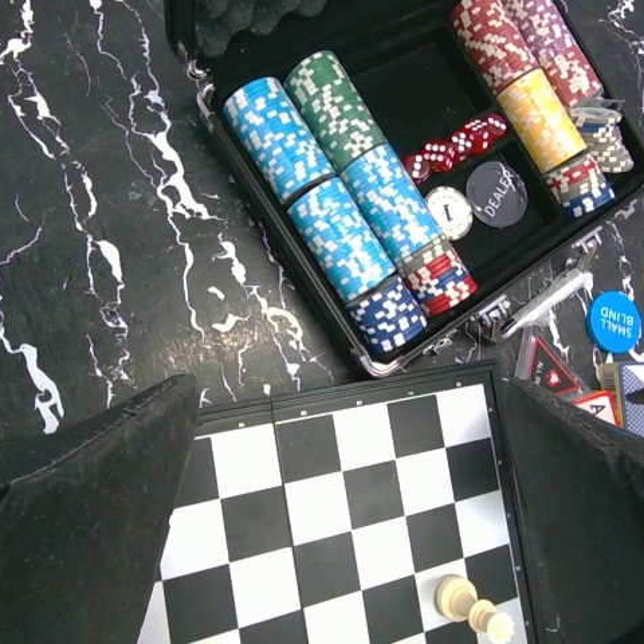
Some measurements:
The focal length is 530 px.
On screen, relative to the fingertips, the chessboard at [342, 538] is lower.
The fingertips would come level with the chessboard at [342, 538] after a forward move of 21 millimeters.
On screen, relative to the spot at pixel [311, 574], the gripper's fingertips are higher.
